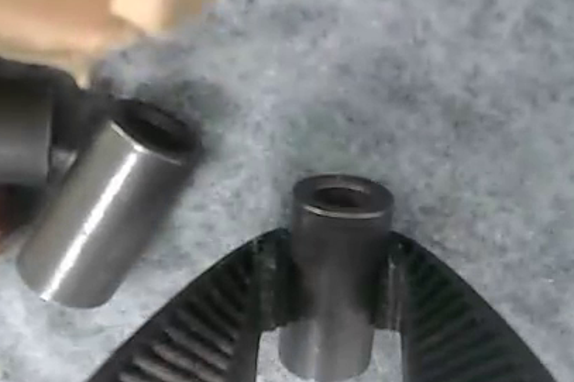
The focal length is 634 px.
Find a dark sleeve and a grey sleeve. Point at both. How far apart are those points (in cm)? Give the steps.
Dark sleeve: at (333, 268), depth ≈ 10.9 cm
Grey sleeve: at (106, 212), depth ≈ 10.4 cm
Difference in the image plane ≈ 3.8 cm
Depth difference = 10.9 - 10.4 = 0.5 cm
Distance = sqrt(difference in the image plane^2 + depth difference^2) = sqrt(3.8^2 + 0.5^2) = 3.8 cm
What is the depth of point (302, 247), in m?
0.11
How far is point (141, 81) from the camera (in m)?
0.11
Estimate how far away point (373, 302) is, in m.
0.12
